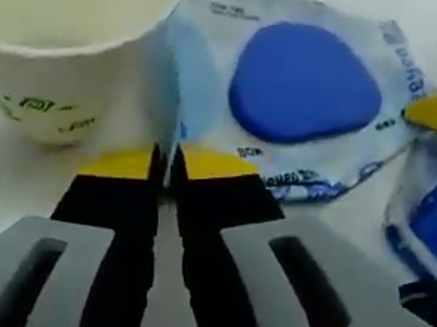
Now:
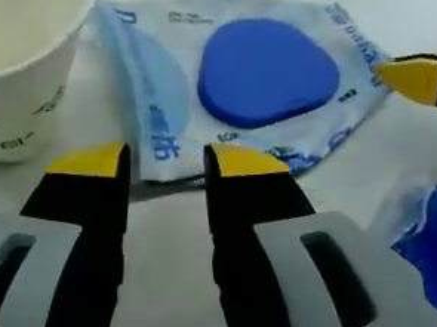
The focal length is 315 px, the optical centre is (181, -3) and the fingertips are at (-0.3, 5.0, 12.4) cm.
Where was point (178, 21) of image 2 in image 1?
[220, 13]
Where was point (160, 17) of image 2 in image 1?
[202, 6]
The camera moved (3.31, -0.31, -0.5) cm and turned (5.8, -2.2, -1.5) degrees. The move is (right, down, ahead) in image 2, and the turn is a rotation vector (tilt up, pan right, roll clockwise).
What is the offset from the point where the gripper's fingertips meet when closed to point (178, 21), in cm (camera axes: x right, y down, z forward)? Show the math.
Match in image 1: (220, 13)
Lens distortion: small
Corrected for the turn = (220, 13) rotated by (-5.8, 2.2, 1.5) degrees = (232, 47)
Parallax in x = 232 - 178 = 54 px
Pixels from centre = 232 - 181 = 51 px
Depth = (focal length * move right - pixels from centre * move ahead) / parallax = (315 * 3.31 - 51 * (-0.5)) / 54 = (1042.65 - (-25.5)) / 54 = 1068.15 / 54 = 19.8 cm
Right of the camera = (x - centre x) * depth / focal length = (178 - 181) * 19.8 / 315 = -0.2 cm
Down from the camera = (y - centre y) * depth / focal length = (21 - (-3)) * 19.8 / 315 = 1.5 cm
Offset = (right, down, depth) - fingertips = (-0.2, 1.5, 19.8) - (-0.3, 5.0, 12.4) = (0.1, -3.5, 7.4) cm
Would the fingertips close on that exact spot? no
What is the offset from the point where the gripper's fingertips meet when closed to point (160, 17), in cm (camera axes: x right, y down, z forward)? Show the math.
Match in image 1: (202, 6)
Lens distortion: small
Corrected for the turn = (202, 6) rotated by (-5.8, 2.2, 1.5) degrees = (214, 39)
Parallax in x = 214 - 160 = 54 px
Pixels from centre = 214 - 181 = 33 px
Depth = (focal length * move right - pixels from centre * move ahead) / parallax = (315 * 3.31 - 33 * (-0.5)) / 54 = (1042.65 - (-16.5)) / 54 = 1059.15 / 54 = 19.6 cm
Right of the camera = (x - centre x) * depth / focal length = (160 - 181) * 19.6 / 315 = -1.3 cm
Down from the camera = (y - centre y) * depth / focal length = (17 - (-3)) * 19.6 / 315 = 1.2 cm
Offset = (right, down, depth) - fingertips = (-1.3, 1.2, 19.6) - (-0.3, 5.0, 12.4) = (-1.0, -3.8, 7.2) cm
Would the fingertips close on that exact spot? no
